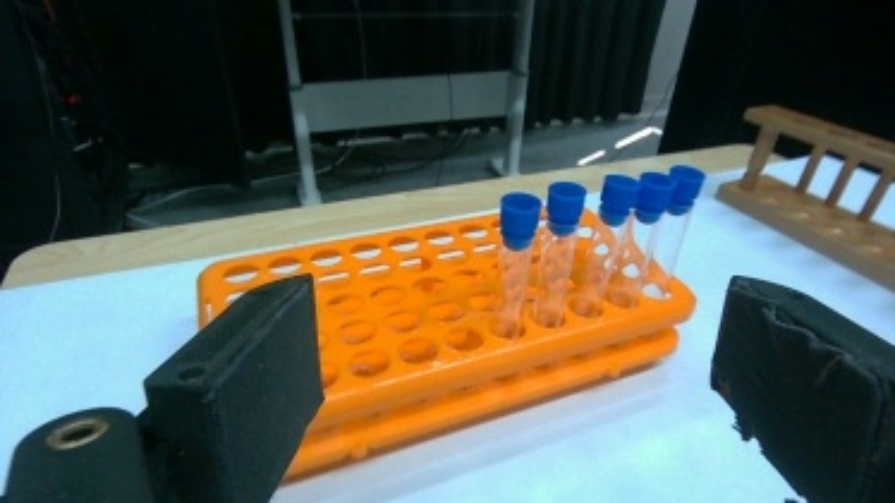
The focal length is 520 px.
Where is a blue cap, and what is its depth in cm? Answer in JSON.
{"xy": [520, 204], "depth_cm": 22.4}
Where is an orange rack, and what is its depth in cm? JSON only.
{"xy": [422, 374], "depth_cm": 22.3}
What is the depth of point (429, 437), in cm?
25.4
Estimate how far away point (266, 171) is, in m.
1.98
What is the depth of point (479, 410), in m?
0.25
